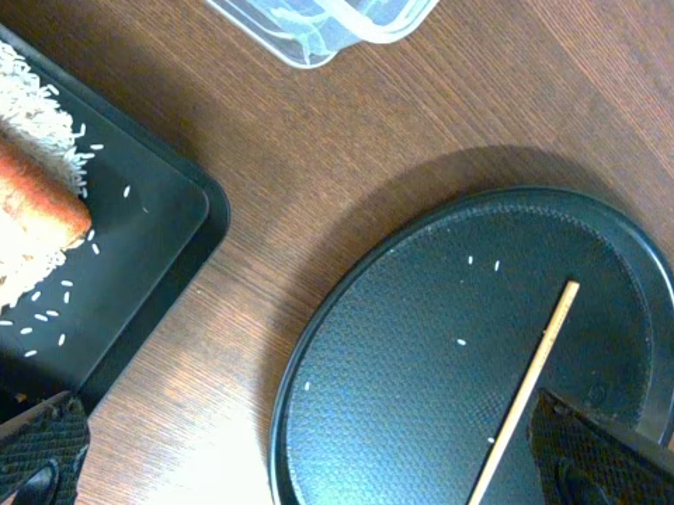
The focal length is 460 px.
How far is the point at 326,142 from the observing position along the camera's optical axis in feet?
0.960

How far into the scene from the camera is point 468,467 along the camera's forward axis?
0.381 m

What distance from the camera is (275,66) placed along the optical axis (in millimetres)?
273

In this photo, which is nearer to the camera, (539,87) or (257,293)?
(257,293)

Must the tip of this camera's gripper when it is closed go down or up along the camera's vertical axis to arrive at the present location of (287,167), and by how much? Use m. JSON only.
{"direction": "up", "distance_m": 0.088}

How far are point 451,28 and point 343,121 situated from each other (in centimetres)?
9.5

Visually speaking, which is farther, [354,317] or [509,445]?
[509,445]

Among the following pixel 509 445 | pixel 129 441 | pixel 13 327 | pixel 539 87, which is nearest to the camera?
pixel 13 327

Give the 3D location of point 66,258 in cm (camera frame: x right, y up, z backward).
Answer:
(-15.8, -0.4, -25.7)

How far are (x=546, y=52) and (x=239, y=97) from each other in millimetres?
218

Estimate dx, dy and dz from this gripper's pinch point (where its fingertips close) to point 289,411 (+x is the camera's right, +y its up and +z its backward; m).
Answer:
(-0.027, -0.080, -0.228)

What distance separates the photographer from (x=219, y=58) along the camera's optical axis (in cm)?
26.3

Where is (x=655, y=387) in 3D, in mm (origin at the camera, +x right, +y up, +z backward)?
(282, -120, -417)

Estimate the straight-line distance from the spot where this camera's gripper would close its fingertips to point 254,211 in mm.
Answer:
207

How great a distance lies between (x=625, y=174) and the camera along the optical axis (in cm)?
37.0

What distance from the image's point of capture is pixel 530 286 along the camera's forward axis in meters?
0.360

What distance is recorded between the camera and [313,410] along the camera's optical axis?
0.329 metres

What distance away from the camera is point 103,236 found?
0.857 ft

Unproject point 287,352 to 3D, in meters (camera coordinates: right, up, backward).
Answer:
(-0.035, -0.070, -0.315)

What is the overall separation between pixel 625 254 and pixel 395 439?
0.235 meters

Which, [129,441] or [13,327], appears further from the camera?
[129,441]

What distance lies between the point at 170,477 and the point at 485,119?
0.332 meters

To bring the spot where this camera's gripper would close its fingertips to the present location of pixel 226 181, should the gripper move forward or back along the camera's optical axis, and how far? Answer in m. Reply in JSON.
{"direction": "forward", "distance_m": 0.184}

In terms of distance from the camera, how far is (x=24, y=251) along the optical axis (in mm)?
239

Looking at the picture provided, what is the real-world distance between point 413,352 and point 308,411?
8.8 cm

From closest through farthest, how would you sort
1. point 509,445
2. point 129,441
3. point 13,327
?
1. point 13,327
2. point 129,441
3. point 509,445

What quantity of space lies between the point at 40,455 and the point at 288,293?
23.0 centimetres
